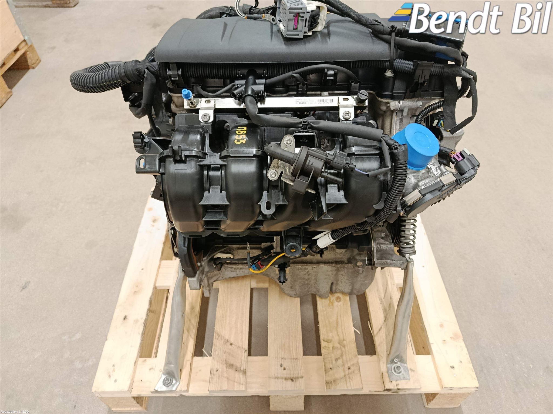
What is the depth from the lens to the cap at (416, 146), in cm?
59.9
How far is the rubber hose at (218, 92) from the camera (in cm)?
55.3
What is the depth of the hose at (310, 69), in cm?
55.8
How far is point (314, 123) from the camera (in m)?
0.53
